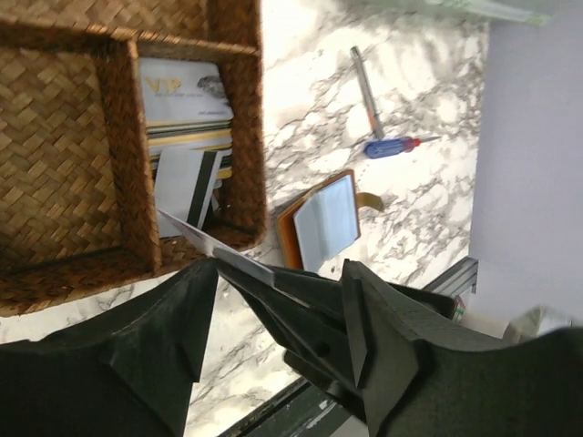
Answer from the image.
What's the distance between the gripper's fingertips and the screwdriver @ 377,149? 37.5 centimeters.
